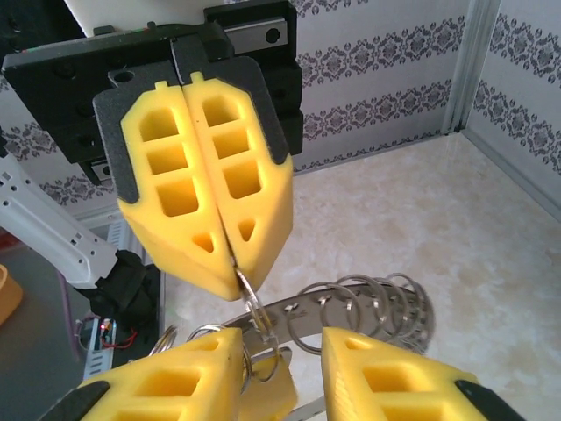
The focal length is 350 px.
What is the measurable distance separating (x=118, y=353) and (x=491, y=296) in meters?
0.592

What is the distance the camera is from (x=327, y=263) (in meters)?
0.614

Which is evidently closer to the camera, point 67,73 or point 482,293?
point 67,73

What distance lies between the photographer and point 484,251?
1.909ft

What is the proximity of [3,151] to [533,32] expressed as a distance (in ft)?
2.707

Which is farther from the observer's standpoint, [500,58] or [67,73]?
[500,58]

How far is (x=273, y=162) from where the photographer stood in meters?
0.103

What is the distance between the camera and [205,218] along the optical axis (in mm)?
95

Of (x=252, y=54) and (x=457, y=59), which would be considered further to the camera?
(x=457, y=59)

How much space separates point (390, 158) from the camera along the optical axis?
783 mm

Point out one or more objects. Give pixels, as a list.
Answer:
- keyring (368, 303)

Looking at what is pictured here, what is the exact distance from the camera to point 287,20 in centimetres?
13.7

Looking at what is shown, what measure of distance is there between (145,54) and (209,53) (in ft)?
0.073

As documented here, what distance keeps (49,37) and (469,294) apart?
588 millimetres

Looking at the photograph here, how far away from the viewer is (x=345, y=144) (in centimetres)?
84.8

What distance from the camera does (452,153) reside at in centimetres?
76.1

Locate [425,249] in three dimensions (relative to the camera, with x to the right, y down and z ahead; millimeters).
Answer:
(254, 62, 603)

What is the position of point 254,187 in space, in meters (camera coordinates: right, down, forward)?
(-0.008, -0.008, 0.108)
